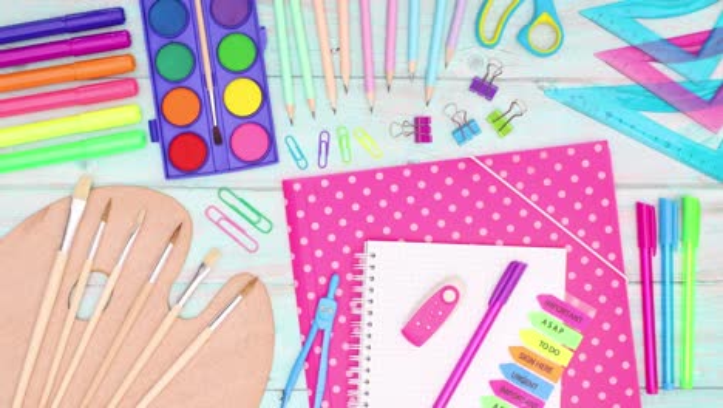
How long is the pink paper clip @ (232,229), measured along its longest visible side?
Probably 5.0 cm.
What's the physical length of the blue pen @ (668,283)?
It's about 14.4 cm long.
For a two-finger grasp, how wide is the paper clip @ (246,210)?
Approximately 1.2 cm.
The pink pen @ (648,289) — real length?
My estimate is 14.4 cm.
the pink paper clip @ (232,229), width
I'd say 1.0 cm.
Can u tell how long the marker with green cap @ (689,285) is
It measures roughly 14.6 cm.
